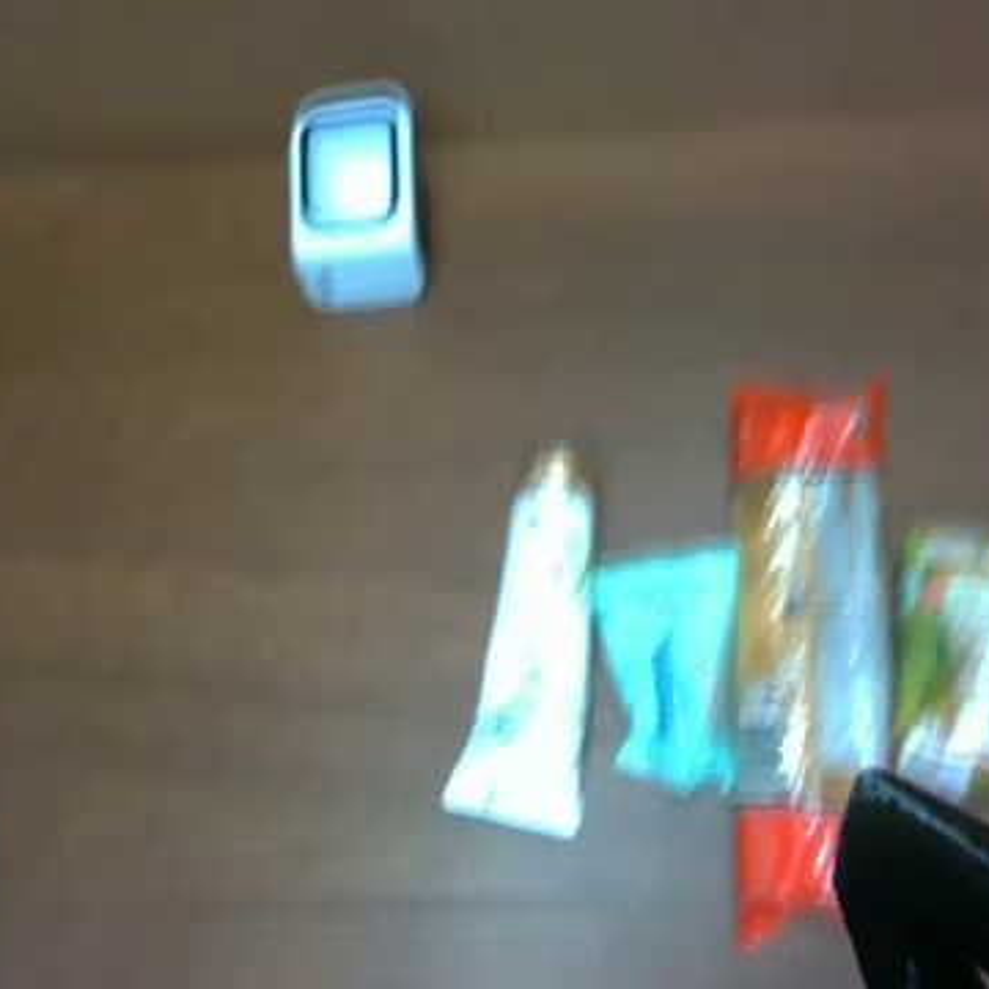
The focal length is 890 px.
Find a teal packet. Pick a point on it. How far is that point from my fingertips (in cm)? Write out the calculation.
Where the fingertips would meet: pixel (399, 818), depth ≈ 9.5 cm
Teal packet: pixel (663, 594), depth ≈ 51.0 cm
Ahead = object depth - fingertip depth = 51.0 - 9.5 = 41.5 cm
Right of the fingertips ≈ 15.0 cm
Down from the fingertips ≈ 2.5 cm
Straight-line distance = √(ahead² + right² + down²) = √(41.5² + 15.0² + 2.5²) = 44.2 cm
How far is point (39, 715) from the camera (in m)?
0.605
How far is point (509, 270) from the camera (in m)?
0.654
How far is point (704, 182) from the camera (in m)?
0.640
